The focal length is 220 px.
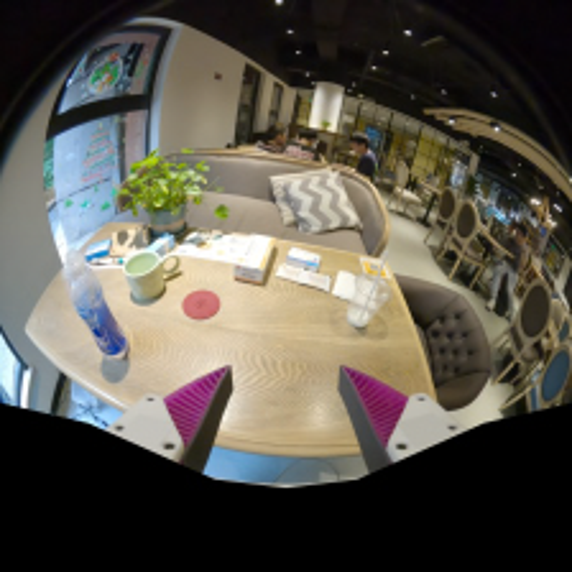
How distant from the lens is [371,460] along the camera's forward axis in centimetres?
6.7

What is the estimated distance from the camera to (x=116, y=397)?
11.18 inches

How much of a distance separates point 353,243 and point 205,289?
986 mm

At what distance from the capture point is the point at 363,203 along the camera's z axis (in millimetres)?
1375

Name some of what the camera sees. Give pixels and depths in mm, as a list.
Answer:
- small round pink coaster [203, 305]: 504 mm
- long wooden bench [256, 328]: 482 mm
- grey chair [450, 335]: 719 mm
- tall bottle [100, 323]: 296 mm
- striped cushion [317, 200]: 1326 mm
- green mug [146, 274]: 449 mm

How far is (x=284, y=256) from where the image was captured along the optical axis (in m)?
0.698

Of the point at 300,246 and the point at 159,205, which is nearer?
the point at 159,205

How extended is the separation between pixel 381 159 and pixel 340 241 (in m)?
5.117

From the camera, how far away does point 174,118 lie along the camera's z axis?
154.2 centimetres

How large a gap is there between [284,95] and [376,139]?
104.62 inches

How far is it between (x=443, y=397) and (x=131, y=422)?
0.823m

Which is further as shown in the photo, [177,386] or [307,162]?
[307,162]

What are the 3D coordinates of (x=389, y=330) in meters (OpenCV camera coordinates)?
(0.268, 0.121, 0.535)

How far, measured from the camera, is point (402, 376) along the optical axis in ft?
1.414

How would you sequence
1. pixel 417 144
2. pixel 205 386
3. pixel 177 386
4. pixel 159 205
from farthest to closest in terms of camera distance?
pixel 417 144
pixel 159 205
pixel 177 386
pixel 205 386

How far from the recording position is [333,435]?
1.058 ft

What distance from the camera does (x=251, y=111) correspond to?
10.795 feet

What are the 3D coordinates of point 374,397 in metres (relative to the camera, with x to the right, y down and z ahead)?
(0.046, 0.060, 0.102)
